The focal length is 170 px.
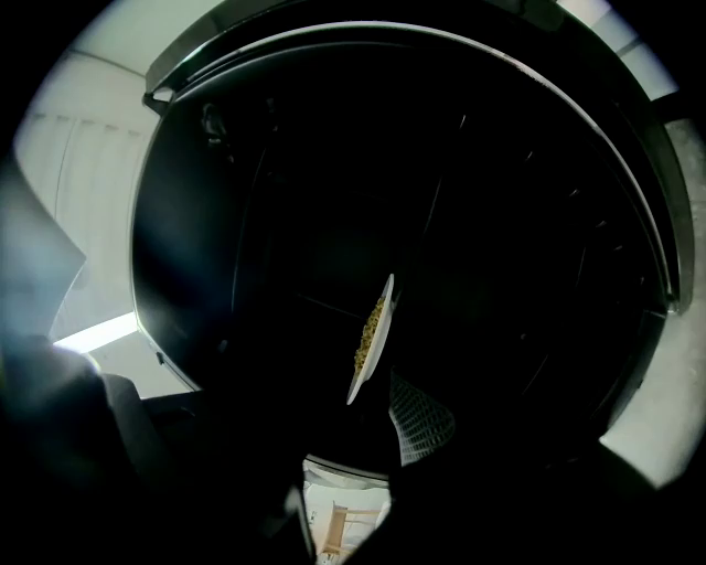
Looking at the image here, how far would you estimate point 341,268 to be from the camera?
383 millimetres
